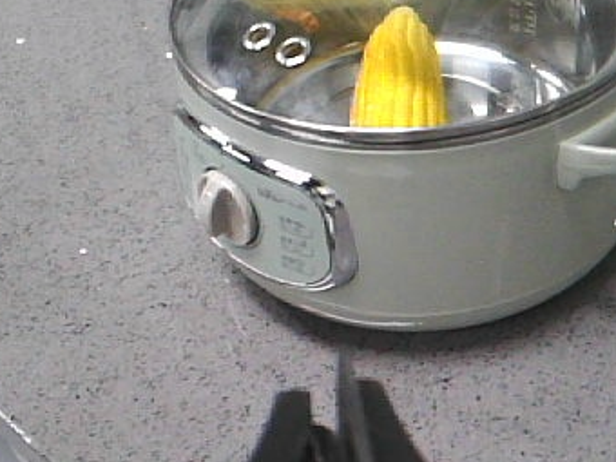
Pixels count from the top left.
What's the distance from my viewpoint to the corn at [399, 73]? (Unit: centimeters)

46.7 centimeters

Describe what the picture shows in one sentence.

A pale electric cooking pot with a yellow ear of corn inside sits on a speckled gray countertop, with dark gripper fingers visible at the bottom edge.

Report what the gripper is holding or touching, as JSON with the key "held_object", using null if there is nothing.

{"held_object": null}

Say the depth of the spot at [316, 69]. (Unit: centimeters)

49.1 centimeters

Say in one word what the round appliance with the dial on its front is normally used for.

Cooking

